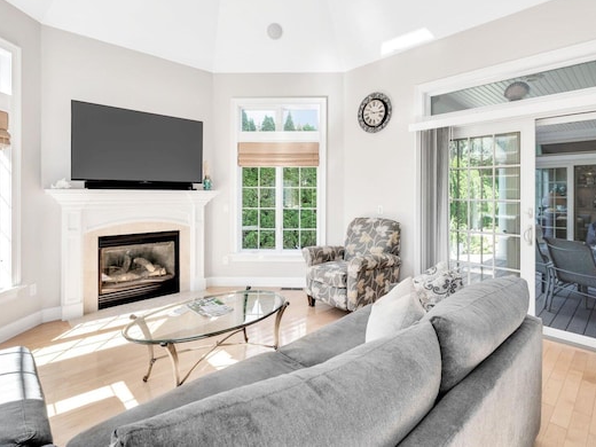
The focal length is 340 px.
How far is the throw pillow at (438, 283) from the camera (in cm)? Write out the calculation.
Endpoints: (417, 296), (459, 269)
True size ~ 29.1 cm
Size in pixels = sqrt((459 - 417)**2 + (296 - 269)**2) = 50 px
Distance from the camera = focal length * true size / size in pixels = 340 * 29.1 / 50 = 197.9 cm
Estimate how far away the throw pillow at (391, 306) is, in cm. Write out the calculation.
Endpoints: (364, 340), (425, 309)
True size ~ 29.7 cm
Size in pixels = sqrt((425 - 364)**2 + (340 - 309)**2) = 68 px
Distance from the camera = focal length * true size / size in pixels = 340 * 29.7 / 68 = 148.5 cm
